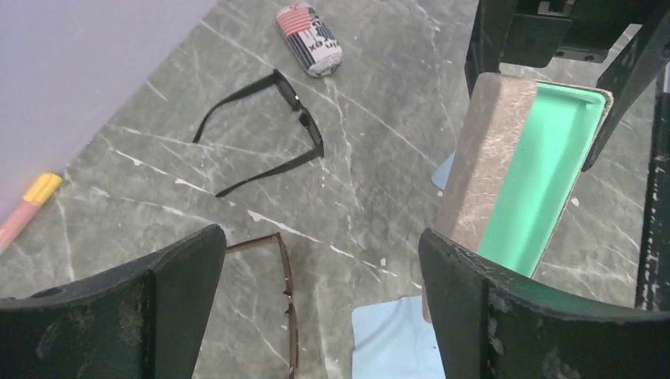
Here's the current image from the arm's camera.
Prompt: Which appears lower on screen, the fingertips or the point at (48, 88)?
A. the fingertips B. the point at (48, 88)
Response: A

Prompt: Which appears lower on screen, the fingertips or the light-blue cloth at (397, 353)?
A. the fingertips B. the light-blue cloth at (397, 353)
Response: B

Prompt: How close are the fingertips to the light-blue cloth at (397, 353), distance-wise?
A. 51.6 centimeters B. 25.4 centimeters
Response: B

